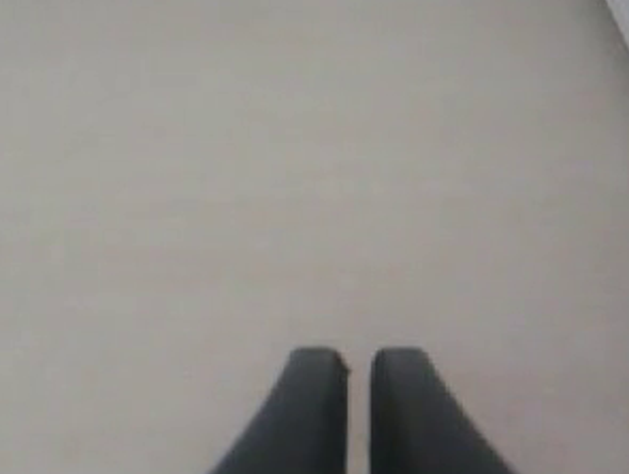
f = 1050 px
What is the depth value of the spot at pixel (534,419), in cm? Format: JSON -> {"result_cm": 35.5}
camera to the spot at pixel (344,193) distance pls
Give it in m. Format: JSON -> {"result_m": 0.465}
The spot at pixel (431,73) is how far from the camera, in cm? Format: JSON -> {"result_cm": 54.9}
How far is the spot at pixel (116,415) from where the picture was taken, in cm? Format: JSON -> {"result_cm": 36.9}
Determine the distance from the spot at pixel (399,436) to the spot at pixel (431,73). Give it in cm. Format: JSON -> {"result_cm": 47.2}
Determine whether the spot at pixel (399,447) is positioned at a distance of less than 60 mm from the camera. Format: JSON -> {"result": false}
